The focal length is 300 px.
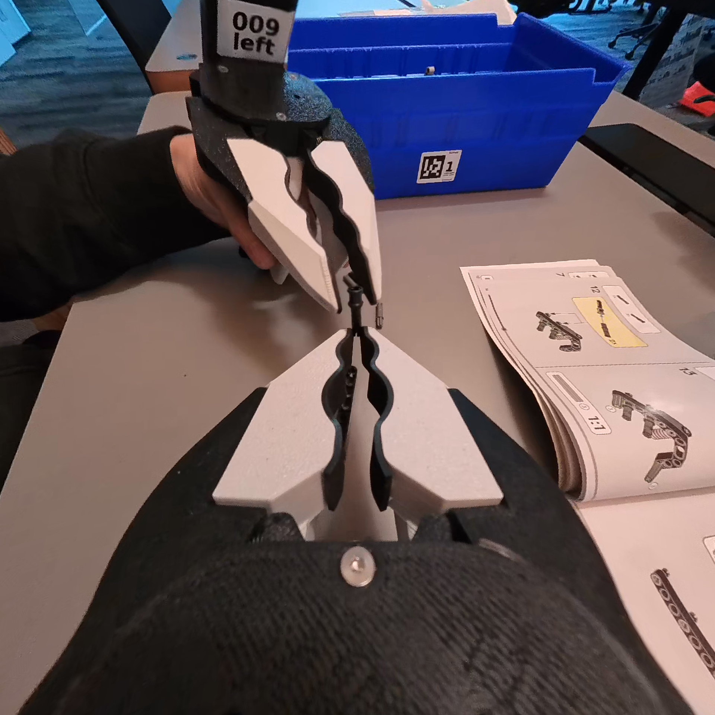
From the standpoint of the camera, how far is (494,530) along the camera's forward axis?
58mm

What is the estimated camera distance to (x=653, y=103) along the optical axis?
1.923m

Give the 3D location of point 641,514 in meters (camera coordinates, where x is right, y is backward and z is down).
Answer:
(0.148, -0.156, 0.082)

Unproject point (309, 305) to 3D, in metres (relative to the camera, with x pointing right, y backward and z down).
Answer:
(-0.039, -0.242, -0.042)

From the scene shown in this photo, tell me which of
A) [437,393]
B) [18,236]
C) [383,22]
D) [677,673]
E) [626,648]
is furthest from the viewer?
[383,22]

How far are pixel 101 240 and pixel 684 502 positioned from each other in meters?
0.406

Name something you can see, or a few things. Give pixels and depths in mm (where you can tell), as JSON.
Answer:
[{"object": "grey table", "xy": [155, 348], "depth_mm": 219}, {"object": "small grey pin", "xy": [380, 315], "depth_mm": 231}, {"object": "open instruction booklet", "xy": [580, 367], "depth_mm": 190}, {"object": "black holed beam", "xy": [346, 398]}, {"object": "black pin", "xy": [355, 305], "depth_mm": 142}]

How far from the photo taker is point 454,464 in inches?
2.78

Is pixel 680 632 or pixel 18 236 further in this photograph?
pixel 18 236

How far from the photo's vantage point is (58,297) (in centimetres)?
24.7

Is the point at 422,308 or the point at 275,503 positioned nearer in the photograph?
the point at 275,503

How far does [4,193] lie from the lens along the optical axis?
0.679 ft

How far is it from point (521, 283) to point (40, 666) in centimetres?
36.0

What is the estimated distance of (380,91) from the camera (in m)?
0.238

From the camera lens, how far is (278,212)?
0.142 meters

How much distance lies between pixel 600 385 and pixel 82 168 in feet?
1.206

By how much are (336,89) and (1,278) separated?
0.291 metres

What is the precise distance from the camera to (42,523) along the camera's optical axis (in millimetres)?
157
